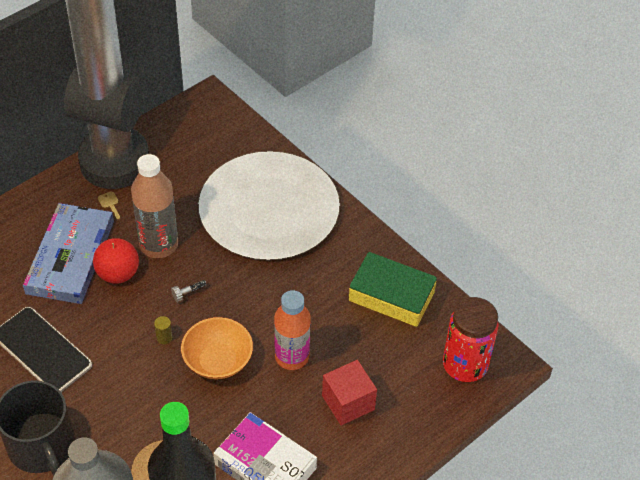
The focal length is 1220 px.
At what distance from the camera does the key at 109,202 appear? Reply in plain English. Its depth is about 1.86 metres.
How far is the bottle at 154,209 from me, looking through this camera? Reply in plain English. Close to 1.71 metres.
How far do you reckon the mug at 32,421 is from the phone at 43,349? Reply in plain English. That's roughly 0.11 metres.
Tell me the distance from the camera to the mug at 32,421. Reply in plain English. Around 1.62 metres.
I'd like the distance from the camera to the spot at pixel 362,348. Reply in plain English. About 1.71 metres.
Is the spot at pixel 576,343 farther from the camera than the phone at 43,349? Yes.
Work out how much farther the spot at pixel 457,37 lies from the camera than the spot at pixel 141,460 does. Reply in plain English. It's 1.55 metres farther away.
